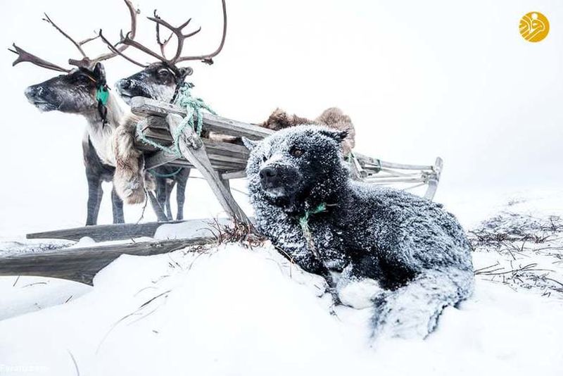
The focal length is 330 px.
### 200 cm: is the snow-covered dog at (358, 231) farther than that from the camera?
no

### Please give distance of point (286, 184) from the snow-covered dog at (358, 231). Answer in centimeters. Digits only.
25.4

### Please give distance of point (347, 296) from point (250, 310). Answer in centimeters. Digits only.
29.7

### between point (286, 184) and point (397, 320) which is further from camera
point (286, 184)

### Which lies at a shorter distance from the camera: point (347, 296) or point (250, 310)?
point (250, 310)

